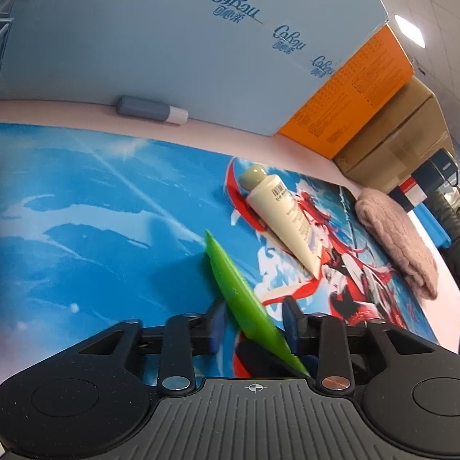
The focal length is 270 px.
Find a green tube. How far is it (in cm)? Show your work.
Location: (249, 312)
Endpoints: (235, 318), (259, 301)
Apparent span = √((259 − 235)² + (318 − 301)²) = 29 px
Real span ≈ 1.6 cm
Distance from the camera = focal length × real span ÷ apparent span = 270 × 1.6 ÷ 29 = 14.9 cm
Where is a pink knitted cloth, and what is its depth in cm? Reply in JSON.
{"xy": [383, 217], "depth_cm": 43.1}
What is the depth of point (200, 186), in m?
0.229
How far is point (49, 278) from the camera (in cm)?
10.8
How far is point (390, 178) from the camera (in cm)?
61.4
